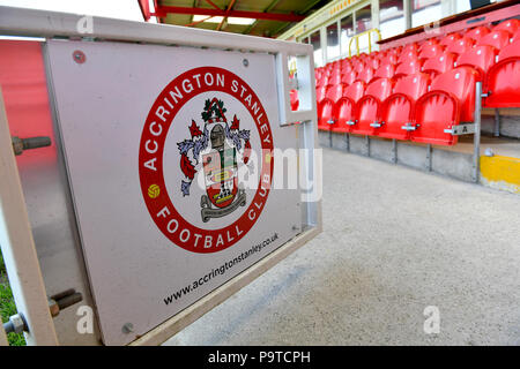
> How long does the folding seat @ (445, 106) measure from end to end? Round it.
0.6 meters
> Does the folding seat @ (445, 106) measure less than 0.52 meters from side to side?
yes
> Measure longest side of the metal pole @ (477, 133). Round it.
0.6 meters
